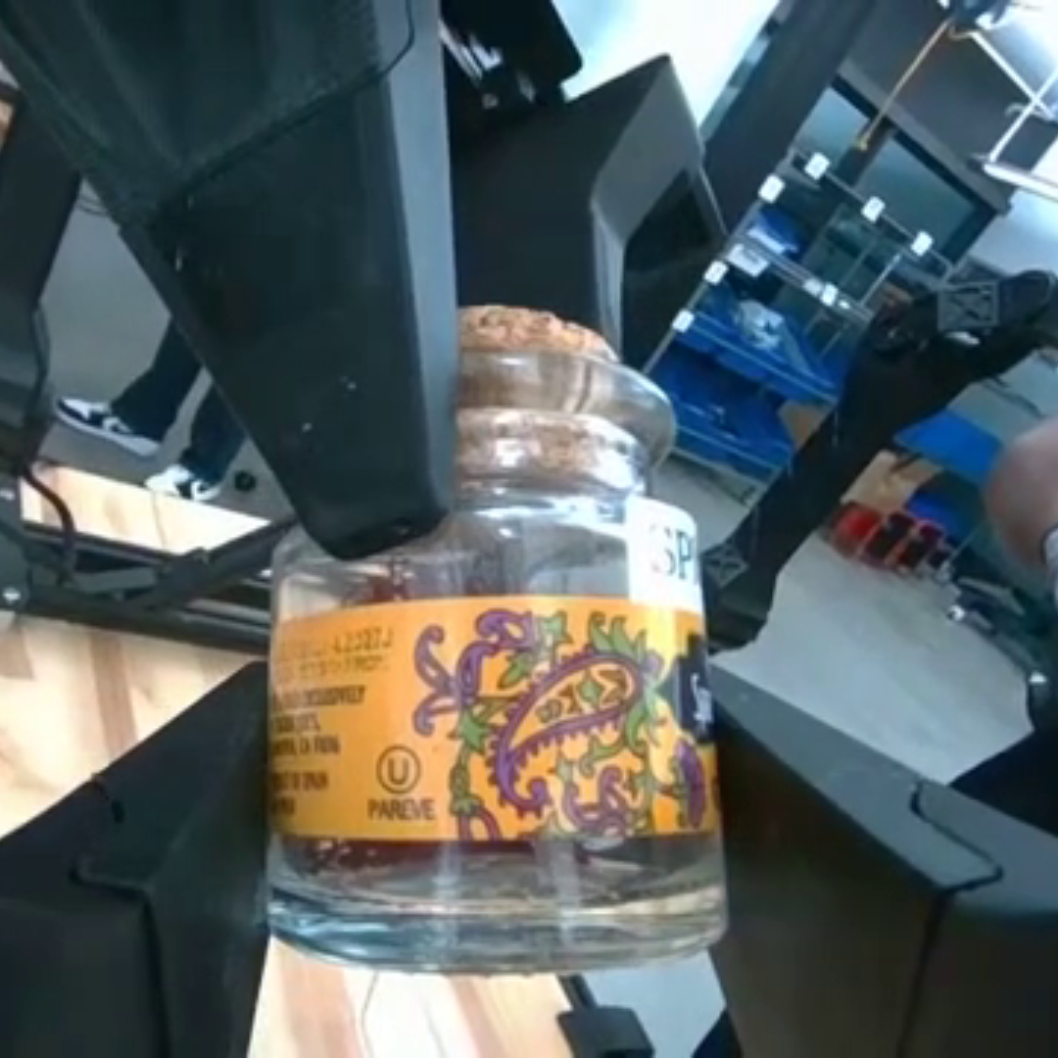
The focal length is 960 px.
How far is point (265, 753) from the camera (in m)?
0.09
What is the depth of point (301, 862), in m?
0.08
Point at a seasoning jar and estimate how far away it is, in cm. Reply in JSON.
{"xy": [492, 762], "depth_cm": 7.4}
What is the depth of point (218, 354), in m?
0.09
